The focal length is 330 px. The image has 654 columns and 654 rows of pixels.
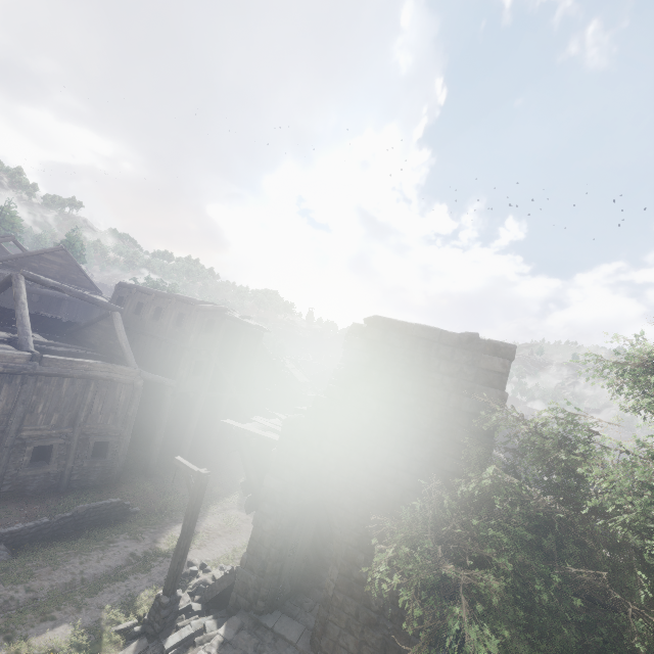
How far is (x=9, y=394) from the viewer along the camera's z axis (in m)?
12.9

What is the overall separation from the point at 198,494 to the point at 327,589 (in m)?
4.57

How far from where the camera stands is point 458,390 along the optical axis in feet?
29.7

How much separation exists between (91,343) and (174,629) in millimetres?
16336

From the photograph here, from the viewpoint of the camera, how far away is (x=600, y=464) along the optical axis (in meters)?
5.39

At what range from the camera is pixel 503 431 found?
119 ft

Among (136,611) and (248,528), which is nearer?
(136,611)

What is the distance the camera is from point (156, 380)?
18172mm

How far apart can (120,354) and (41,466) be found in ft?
20.4

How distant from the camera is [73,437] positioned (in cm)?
1504

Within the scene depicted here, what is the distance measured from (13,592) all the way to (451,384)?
45.0 ft

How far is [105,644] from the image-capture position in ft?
28.5

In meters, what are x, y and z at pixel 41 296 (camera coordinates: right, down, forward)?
(-24.54, -2.59, 28.09)

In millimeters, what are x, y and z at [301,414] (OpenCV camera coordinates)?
(-825, 2879, 10773)

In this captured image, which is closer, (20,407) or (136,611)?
(136,611)

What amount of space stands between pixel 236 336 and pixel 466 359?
2112cm

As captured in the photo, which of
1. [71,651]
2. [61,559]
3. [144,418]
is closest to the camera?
[71,651]

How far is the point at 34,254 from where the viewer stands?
89.3 ft

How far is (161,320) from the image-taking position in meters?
21.7

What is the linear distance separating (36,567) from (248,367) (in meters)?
19.3

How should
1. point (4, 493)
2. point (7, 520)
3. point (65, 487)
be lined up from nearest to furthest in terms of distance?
point (7, 520), point (4, 493), point (65, 487)

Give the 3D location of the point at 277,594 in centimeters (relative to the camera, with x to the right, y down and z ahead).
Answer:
(-153, 822, 1006)

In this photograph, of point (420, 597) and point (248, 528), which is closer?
point (420, 597)
